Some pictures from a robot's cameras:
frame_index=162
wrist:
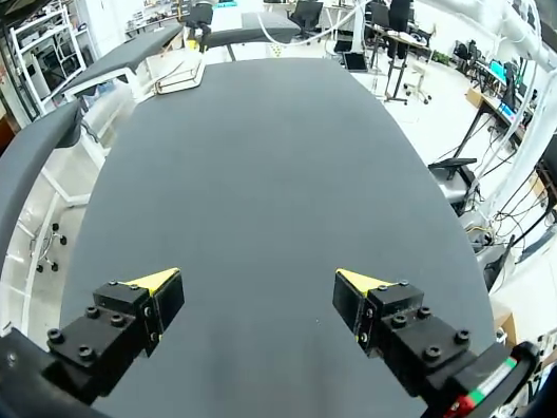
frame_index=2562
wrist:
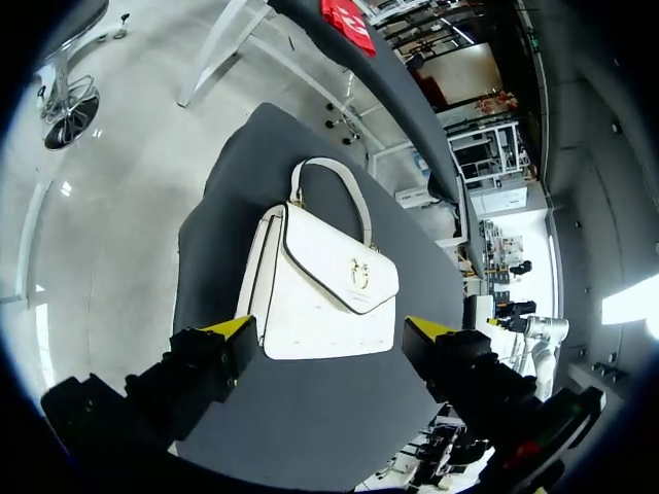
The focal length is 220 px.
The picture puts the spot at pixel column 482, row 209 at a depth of 396.0 cm.
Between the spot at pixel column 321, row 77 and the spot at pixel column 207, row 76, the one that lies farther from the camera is the spot at pixel column 321, row 77.
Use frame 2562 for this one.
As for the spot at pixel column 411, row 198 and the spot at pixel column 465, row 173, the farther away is the spot at pixel column 465, row 173.
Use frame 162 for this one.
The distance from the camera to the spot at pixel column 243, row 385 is 19.2 cm.
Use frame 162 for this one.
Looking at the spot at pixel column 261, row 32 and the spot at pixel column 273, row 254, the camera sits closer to the spot at pixel column 273, row 254.
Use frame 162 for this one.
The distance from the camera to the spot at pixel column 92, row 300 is 22.5 cm.
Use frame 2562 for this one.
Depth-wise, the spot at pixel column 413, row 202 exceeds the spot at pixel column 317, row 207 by 113.0 cm.
